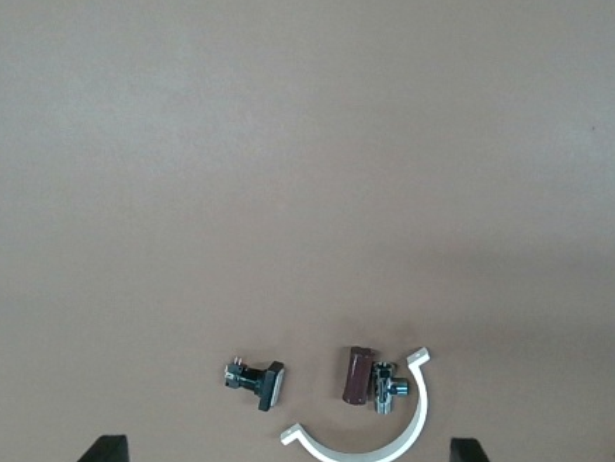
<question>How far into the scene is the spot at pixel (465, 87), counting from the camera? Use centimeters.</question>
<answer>Relative to the camera, the spot at pixel (465, 87) sits at a depth of 58.8 cm.</answer>
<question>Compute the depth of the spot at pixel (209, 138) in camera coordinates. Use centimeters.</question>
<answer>From the lens, the spot at pixel (209, 138) is about 60.4 cm away.</answer>
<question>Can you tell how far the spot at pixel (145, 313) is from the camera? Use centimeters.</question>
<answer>From the viewpoint of this photo, the spot at pixel (145, 313) is 62.9 cm away.</answer>
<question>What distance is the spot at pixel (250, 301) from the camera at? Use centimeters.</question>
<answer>The z-distance from the camera to the spot at pixel (250, 301) is 62.2 cm.</answer>
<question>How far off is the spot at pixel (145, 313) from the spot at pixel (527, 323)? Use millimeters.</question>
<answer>In the real scene, the spot at pixel (527, 323) and the spot at pixel (145, 313) are separated by 440 mm, point to point.</answer>
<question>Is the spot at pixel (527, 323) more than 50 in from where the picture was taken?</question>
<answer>no</answer>
